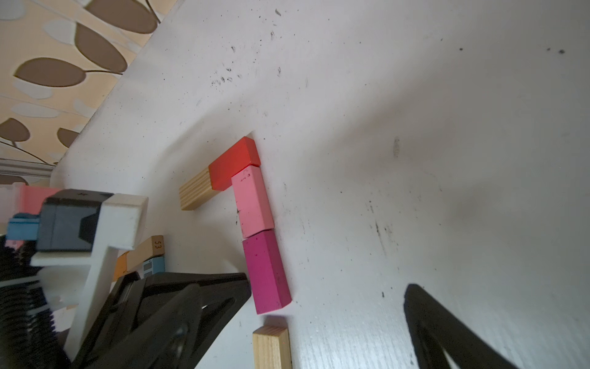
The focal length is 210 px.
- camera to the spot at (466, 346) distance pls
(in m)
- about 0.064 m
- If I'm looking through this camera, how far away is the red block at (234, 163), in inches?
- about 8.5 in
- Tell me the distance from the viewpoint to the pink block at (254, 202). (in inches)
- about 7.8 in
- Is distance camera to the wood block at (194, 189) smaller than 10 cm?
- no
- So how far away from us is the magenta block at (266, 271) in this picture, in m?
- about 0.182 m
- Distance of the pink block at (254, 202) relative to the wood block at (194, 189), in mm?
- about 98 mm
